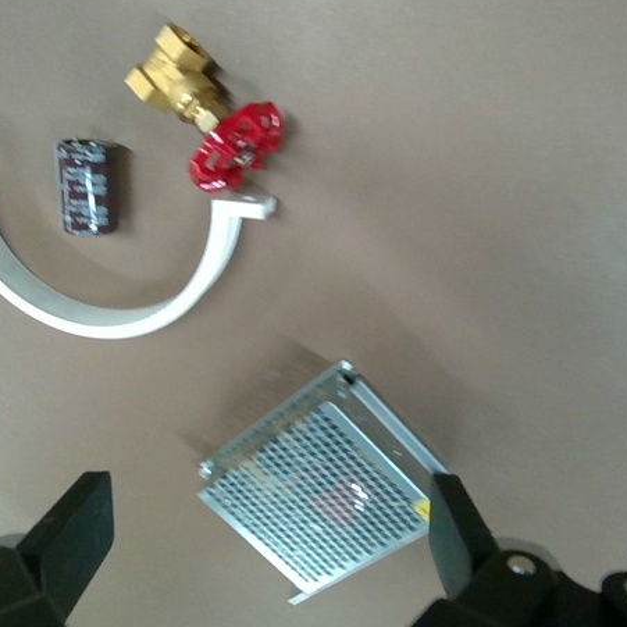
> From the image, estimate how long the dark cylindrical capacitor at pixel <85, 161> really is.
4.7cm.
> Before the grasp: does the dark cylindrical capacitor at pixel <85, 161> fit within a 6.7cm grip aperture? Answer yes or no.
Yes.
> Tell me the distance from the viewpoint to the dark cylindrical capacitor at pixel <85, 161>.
26.7cm.
